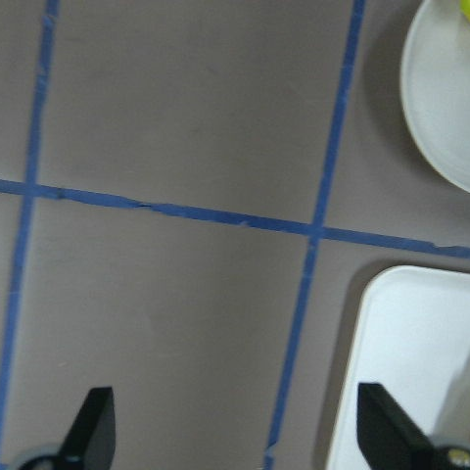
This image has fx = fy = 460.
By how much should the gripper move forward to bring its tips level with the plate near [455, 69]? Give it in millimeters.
234 mm
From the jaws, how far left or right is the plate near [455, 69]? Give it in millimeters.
right: 198 mm
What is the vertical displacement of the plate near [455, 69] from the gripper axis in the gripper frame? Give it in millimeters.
up: 170 mm
